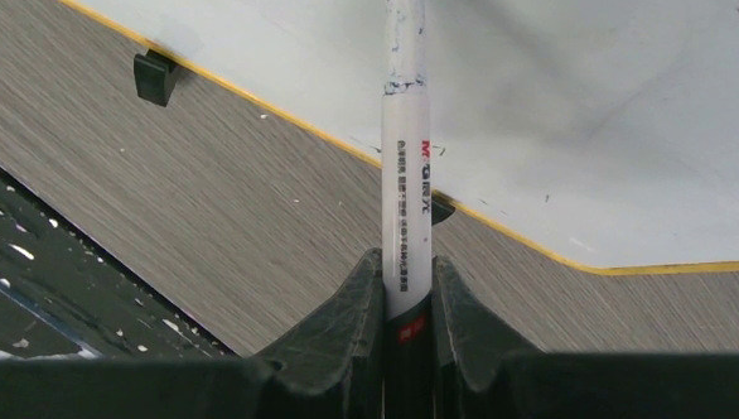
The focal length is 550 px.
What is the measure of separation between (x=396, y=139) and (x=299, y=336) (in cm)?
4.2

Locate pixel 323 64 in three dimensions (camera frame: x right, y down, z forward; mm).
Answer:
(-15, -48, 184)

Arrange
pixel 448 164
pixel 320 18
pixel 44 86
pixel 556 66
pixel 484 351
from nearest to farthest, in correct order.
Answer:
pixel 484 351 → pixel 556 66 → pixel 320 18 → pixel 448 164 → pixel 44 86

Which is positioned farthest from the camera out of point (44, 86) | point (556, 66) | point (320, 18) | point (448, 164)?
point (44, 86)

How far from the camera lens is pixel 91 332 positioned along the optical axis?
0.354 meters

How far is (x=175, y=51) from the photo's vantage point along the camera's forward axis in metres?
0.236

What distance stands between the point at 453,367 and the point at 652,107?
9.1cm

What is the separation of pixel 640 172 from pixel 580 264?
119 mm

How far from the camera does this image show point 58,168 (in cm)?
30.3

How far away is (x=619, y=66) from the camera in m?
0.116

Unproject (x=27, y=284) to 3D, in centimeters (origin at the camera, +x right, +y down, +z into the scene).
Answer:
(-20.0, 4.4, 34.0)

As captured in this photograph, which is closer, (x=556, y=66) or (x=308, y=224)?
(x=556, y=66)

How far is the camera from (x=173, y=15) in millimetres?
200

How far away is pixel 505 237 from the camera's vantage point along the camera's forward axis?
306mm

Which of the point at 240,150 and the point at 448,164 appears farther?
the point at 240,150

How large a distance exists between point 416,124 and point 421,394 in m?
0.054

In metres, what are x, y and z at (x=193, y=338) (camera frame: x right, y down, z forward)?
(-0.109, 0.081, 0.354)

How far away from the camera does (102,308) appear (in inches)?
13.62

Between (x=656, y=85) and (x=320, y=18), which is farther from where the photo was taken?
(x=320, y=18)

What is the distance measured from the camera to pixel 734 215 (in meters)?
0.154

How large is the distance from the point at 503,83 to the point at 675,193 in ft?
0.214

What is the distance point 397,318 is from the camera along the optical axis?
110mm

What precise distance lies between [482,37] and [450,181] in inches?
4.50
